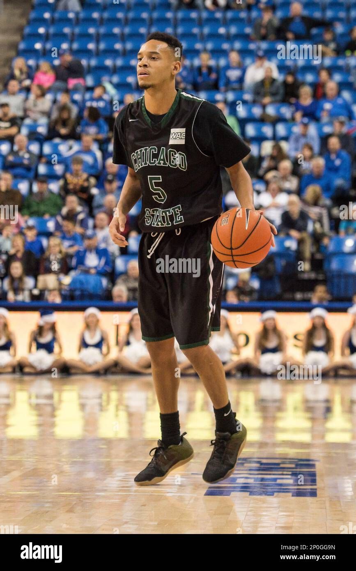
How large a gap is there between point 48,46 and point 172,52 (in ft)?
39.7

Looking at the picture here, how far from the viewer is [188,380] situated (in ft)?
32.1

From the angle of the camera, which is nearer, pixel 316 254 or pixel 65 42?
pixel 316 254

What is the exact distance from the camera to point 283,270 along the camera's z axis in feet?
34.6

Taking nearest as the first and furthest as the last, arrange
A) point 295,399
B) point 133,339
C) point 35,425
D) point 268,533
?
point 268,533
point 35,425
point 295,399
point 133,339

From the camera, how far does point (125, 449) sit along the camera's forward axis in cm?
540

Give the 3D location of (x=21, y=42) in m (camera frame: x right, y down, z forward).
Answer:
(-3.00, -4.64, 15.97)

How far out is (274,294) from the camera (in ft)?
34.5

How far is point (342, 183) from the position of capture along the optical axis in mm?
11820

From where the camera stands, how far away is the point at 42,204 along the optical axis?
12.2 metres

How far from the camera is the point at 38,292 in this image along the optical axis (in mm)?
10664

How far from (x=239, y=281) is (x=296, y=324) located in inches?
36.6

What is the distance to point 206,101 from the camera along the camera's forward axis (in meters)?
4.46

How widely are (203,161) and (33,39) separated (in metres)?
12.7

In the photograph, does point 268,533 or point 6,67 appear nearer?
point 268,533

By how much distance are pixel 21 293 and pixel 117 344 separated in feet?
4.70

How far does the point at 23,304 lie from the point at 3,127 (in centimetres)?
426

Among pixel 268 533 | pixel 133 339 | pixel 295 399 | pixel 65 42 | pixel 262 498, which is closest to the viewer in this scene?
pixel 268 533

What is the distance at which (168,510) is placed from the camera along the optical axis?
3.83 m

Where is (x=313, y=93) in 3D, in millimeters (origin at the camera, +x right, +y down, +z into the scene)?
(2249, -3196, 13898)

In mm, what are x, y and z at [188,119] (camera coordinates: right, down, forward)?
(54, -844, 4242)

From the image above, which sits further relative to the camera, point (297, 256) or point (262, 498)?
point (297, 256)

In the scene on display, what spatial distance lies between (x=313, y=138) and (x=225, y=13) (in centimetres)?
471
